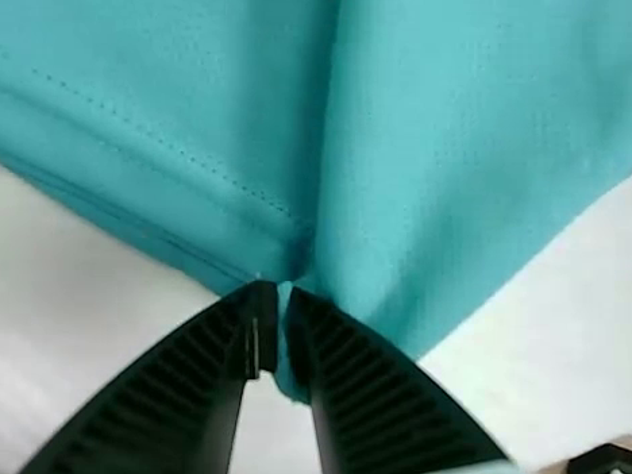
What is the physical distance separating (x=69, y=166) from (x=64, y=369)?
6.3 cm

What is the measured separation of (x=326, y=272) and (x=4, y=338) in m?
0.088

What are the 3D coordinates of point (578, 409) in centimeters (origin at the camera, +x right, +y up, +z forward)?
(8.0, -5.2, 18.8)

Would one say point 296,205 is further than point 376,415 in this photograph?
Yes

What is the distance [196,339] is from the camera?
0.358 feet

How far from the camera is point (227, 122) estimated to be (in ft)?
0.430

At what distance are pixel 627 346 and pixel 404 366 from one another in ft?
0.339

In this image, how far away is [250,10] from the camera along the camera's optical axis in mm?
122

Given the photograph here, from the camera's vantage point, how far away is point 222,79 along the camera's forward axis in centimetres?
12.8

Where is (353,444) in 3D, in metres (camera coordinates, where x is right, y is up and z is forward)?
(0.005, -0.030, 0.089)

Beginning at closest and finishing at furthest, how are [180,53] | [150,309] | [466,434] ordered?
[466,434] → [180,53] → [150,309]

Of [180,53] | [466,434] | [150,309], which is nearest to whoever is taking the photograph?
[466,434]

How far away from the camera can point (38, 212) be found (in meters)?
0.140

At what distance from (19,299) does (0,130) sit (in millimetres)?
47

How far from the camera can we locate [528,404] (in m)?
0.185

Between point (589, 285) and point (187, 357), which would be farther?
point (589, 285)

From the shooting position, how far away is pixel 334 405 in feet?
0.317

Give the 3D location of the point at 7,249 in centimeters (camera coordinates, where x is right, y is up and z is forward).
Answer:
(-7.3, -0.3, 14.4)

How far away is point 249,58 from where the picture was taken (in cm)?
12.6

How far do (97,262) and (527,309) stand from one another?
11.2 centimetres

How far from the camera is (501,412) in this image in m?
0.186

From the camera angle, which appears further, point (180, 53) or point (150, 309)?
point (150, 309)

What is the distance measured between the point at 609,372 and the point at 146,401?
0.142 m
